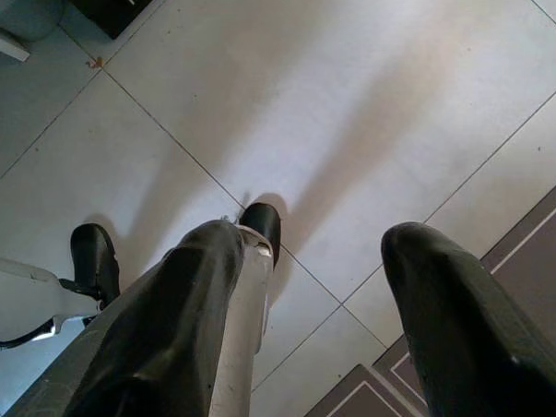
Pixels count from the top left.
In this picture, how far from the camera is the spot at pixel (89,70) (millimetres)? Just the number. 638
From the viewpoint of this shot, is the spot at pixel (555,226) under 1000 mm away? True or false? True.
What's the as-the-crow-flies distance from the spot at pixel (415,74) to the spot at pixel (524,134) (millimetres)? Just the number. 225
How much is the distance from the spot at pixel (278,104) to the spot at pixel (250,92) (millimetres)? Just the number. 51
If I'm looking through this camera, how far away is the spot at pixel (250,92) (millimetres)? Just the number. 627
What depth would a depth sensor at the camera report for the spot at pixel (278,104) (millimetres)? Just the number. 625
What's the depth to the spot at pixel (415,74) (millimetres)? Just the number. 614
